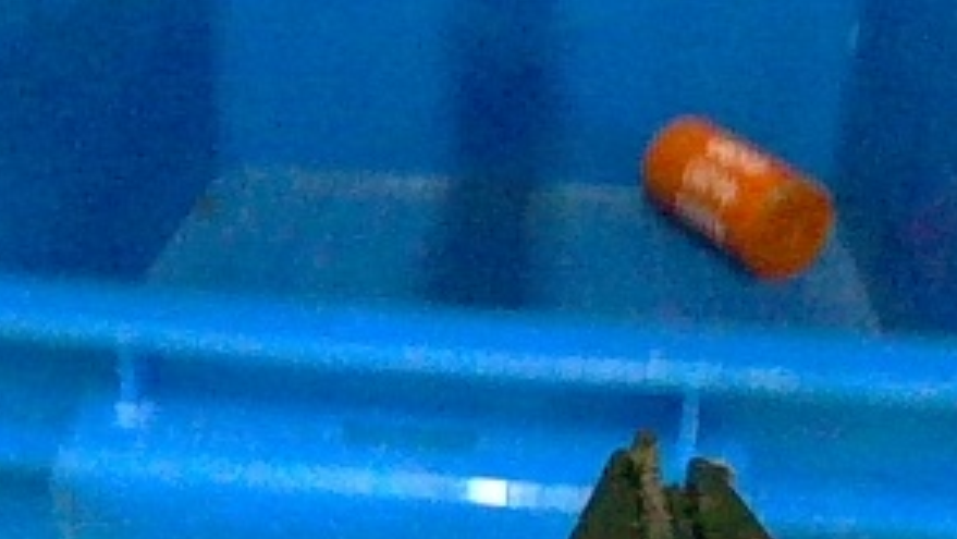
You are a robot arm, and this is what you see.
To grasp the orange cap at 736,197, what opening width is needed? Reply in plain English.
The width of the orange cap at 736,197 is 4.6 cm.

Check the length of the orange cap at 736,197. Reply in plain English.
Tip to tip, the orange cap at 736,197 measures about 8.7 cm.

